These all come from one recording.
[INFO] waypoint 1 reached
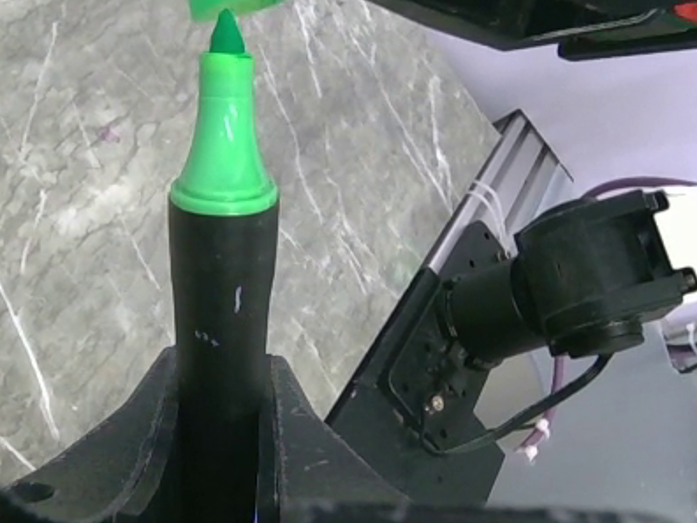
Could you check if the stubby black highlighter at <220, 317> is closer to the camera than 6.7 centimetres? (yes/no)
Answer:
No
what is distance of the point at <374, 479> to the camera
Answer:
8.0 centimetres
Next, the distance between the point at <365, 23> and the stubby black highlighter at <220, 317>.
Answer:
52.5 centimetres
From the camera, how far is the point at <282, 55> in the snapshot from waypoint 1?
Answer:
49.2 centimetres
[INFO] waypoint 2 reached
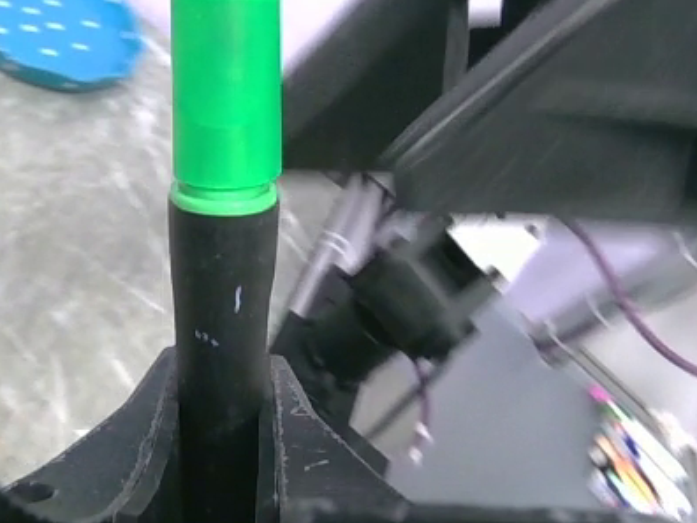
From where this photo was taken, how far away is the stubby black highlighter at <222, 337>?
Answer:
10.0 centimetres
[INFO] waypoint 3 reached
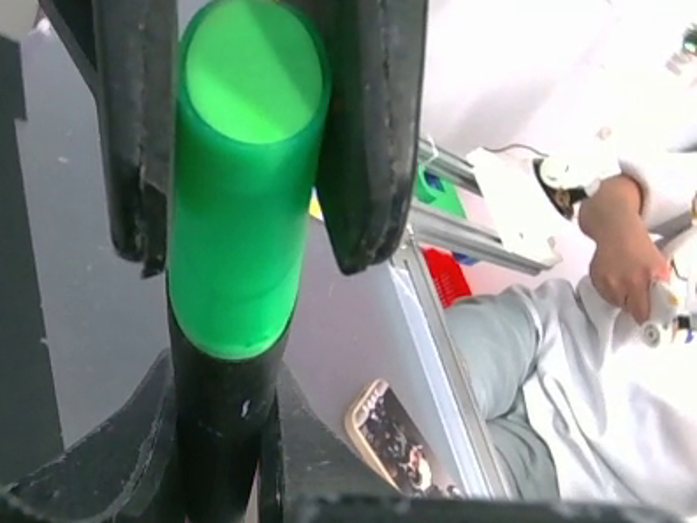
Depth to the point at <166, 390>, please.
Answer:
11.3 centimetres
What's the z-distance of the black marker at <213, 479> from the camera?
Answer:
10.5 centimetres
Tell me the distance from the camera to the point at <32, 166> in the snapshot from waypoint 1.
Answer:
32.3 centimetres
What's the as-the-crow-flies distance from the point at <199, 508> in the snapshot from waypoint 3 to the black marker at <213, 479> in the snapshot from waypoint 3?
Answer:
1.0 centimetres
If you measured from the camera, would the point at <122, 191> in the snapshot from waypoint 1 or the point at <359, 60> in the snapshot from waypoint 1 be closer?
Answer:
The point at <122, 191> in the snapshot from waypoint 1
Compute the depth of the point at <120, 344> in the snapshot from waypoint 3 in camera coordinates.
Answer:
38.6 centimetres
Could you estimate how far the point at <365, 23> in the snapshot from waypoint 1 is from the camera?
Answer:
58.2 centimetres
